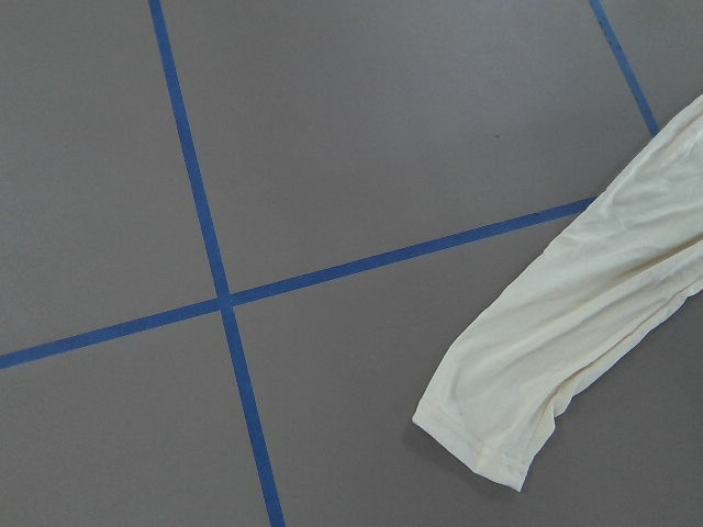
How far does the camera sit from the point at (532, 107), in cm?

About 45.3 cm.

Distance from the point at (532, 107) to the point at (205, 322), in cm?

Best guess: 33.3 cm.

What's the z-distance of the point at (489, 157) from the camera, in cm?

It's 43.8 cm away.

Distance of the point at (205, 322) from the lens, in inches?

It's 15.3 in away.

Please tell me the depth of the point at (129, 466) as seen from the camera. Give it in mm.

The point at (129, 466) sits about 360 mm away.

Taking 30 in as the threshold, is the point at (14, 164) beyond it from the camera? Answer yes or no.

No

